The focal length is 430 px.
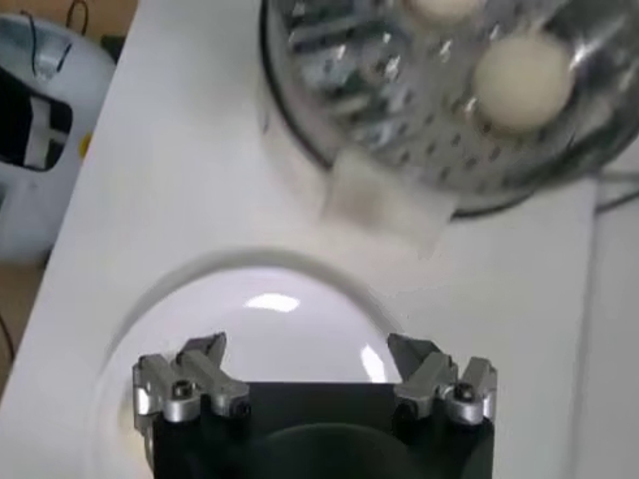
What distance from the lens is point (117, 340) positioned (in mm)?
416

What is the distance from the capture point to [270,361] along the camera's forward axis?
0.435m

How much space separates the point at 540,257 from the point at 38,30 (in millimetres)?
1181

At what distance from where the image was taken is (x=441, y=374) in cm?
17.3

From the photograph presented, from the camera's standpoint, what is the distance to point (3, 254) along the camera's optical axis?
0.909 metres

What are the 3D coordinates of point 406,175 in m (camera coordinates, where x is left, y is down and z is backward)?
(-0.055, -0.041, -0.282)

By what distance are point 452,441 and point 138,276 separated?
37.1 cm

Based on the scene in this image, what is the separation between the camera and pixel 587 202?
53.3 cm

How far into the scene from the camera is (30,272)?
1.091 meters

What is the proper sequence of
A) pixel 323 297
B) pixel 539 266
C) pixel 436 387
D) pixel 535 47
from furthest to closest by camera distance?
pixel 539 266
pixel 323 297
pixel 535 47
pixel 436 387

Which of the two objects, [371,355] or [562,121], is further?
[371,355]

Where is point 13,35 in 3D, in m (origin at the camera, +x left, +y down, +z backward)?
(0.753, -0.502, -1.008)

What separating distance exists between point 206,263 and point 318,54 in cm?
23.1

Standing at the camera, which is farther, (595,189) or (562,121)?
(595,189)

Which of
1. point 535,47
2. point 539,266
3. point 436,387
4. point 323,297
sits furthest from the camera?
point 539,266

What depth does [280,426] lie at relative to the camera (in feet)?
0.456

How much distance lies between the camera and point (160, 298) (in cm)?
43.0

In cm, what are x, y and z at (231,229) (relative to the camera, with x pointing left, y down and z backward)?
(9.5, -1.0, -45.5)

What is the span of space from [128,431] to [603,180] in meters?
0.601

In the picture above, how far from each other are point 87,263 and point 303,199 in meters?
0.235

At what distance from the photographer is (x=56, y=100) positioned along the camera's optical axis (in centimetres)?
93.2

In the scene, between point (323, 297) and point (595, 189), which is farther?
point (595, 189)

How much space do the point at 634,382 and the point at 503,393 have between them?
6.16 inches
